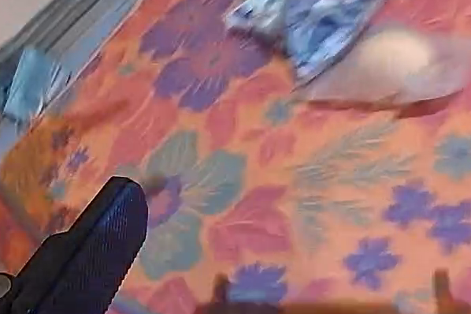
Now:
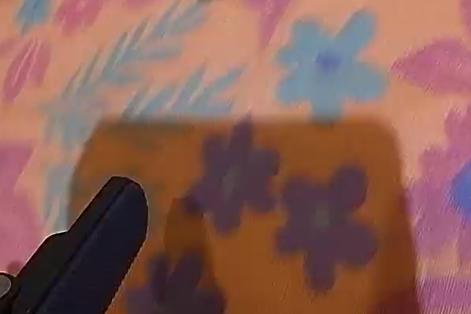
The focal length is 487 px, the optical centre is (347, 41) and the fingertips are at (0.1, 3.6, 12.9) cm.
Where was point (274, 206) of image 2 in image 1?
[428, 217]
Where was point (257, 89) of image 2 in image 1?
[424, 163]
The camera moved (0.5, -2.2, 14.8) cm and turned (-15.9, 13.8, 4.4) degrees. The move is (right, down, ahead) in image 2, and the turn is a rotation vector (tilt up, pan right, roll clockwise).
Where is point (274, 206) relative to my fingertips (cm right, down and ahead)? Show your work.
In image 1: (428, 217)
Lens distortion: too large to triangulate
Depth ≈ 12.0 cm
Right of the camera ≈ -1.9 cm
Down from the camera ≈ 4.3 cm
Offset = (right, down, depth) - fingertips = (-1.9, 4.3, 12.0) - (0.1, 3.6, 12.9) = (-2.0, 0.7, -0.9) cm
Between the fingers? yes
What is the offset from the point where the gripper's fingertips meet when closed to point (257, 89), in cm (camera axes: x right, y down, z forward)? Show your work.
In image 1: (424, 163)
Lens distortion: too large to triangulate
Depth ≈ 13.9 cm
Right of the camera = (x - centre x) · depth / focal length = (257 - 347) · 13.9 / 487 = -2.6 cm
Down from the camera = (y - centre y) · depth / focal length = (89 - 41) · 13.9 / 487 = 1.4 cm
Offset = (right, down, depth) - fingertips = (-2.6, 1.4, 13.9) - (0.1, 3.6, 12.9) = (-2.7, -2.2, 1.0) cm
Between the fingers? no
